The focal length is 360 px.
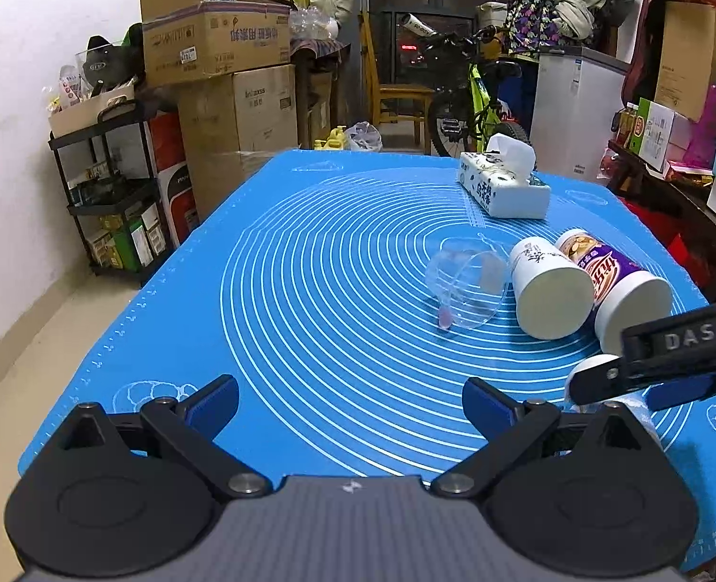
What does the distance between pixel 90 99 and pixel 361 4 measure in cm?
183.9

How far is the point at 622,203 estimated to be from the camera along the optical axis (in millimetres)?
517

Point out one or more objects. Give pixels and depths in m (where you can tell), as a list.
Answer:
- bicycle (476, 108)
- tissue box (502, 189): 0.401 m
- black shelf (110, 194): 0.865 m
- clear glass cup (466, 289)
- white cabinet (576, 108): 1.146 m

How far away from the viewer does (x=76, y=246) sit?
981 mm

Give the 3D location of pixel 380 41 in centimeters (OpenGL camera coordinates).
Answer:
(19.8, 209.3, -243.9)

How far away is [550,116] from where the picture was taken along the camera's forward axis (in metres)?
1.44

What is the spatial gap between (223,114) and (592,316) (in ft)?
3.37

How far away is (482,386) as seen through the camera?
0.13 meters

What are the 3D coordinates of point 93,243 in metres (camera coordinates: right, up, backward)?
(-0.936, 0.170, -0.993)

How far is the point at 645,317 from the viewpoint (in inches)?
8.33

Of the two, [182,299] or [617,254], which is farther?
[182,299]

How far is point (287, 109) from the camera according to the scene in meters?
1.15

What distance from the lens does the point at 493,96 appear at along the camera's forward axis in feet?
3.34

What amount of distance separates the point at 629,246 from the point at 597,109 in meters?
1.18

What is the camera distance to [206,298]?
0.30m

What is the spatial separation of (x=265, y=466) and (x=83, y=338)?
1.02 m

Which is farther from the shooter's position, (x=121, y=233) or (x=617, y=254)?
(x=121, y=233)

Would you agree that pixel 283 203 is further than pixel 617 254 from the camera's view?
Yes
